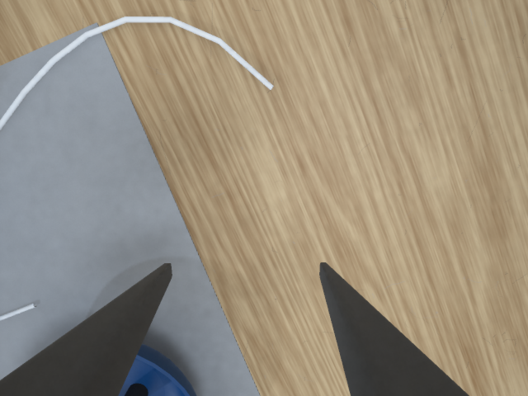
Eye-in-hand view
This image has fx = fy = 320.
Operator: What horizontal-and-vertical displacement aligns the gripper with the spot at <181, 294>, in centimeters? Reply in plain English.
Robot: 6.1 cm to the left and 8.0 cm down in the gripper's own frame.
Operator: Which is closer to the end-of-arm tool, the spot at <221, 174> or the spot at <162, 330>? Answer in a sentence.
Robot: The spot at <221, 174> sits closer.
Operator: how far ahead along the gripper direction is the spot at <181, 294>
(Unit: centimeters) Tell me briefly.
Robot: Something like 9.8 cm.
